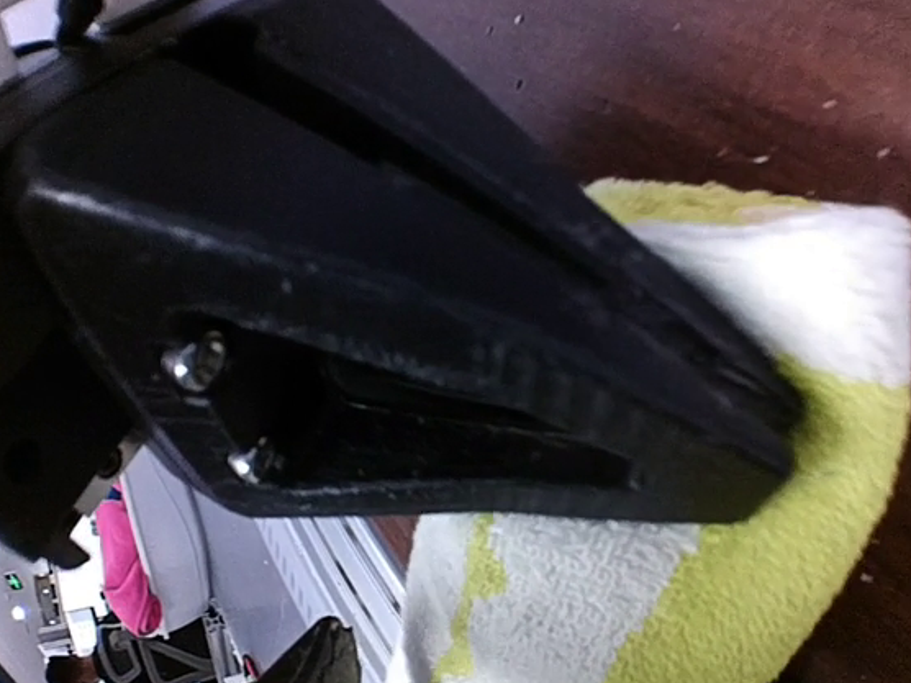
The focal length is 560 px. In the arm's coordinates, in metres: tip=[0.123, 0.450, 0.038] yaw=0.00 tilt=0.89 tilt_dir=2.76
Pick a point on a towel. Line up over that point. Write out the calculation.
Towel: pixel (574, 633)
Spot straight below the gripper: (523, 647)
Offset right in the image ~ 0.018 m
Offset up in the image ~ 0.016 m
Image right, in the arm's axes = (cos(yaw), sin(yaw)) = (cos(0.00), sin(0.00)) = (1.000, 0.000)
Image up, in the arm's axes = (-sin(yaw), cos(yaw)) = (0.000, 1.000)
Move = offset right * image right + offset up * image up = 0.018 * (1.000, 0.000) + 0.016 * (0.000, 1.000) = (0.018, 0.016) m
New position = tip + move = (0.123, 0.450) + (0.018, 0.016) = (0.141, 0.466) m
Length of the move = sqrt(0.018**2 + 0.016**2) = 0.024 m
Lined up already (within 0.02 m)? 0.024 >= 0.02, so no
